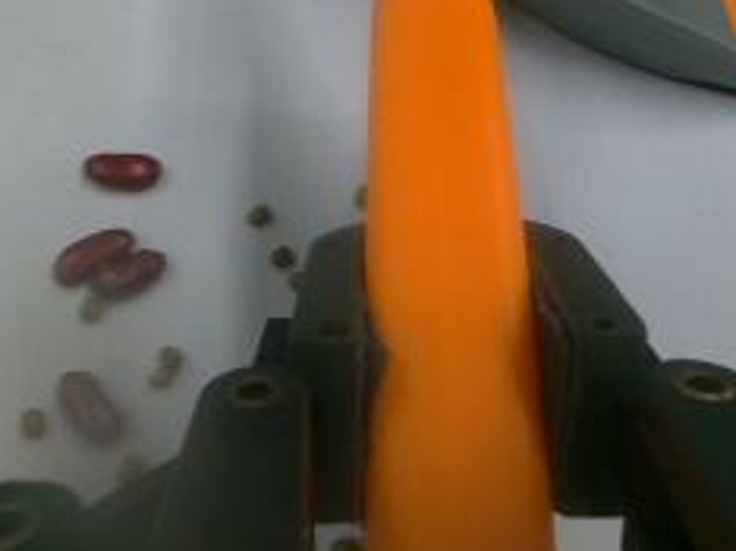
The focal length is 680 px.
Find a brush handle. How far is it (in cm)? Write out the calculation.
Position in the image: (438, 181)
Endpoints: (366, 245), (523, 240)
Size in pixels = sqrt((523 - 366)^2 + (245 - 240)^2) = 157 px
True size ≈ 2.1 cm
Depth = focal length * true size / size in pixels = 680 * 2.1 / 157 = 9.1 cm
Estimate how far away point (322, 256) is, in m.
0.10
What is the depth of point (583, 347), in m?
0.07
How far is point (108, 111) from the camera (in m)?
0.17
